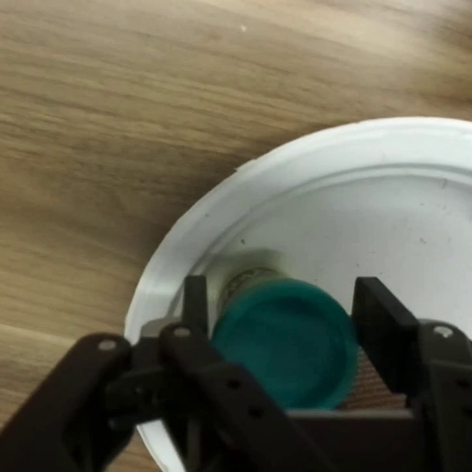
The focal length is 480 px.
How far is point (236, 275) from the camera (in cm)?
21.0
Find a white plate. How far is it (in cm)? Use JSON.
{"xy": [432, 204], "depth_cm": 19.6}
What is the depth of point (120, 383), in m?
0.110
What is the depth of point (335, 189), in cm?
19.3
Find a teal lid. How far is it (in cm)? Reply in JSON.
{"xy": [284, 333], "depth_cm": 16.7}
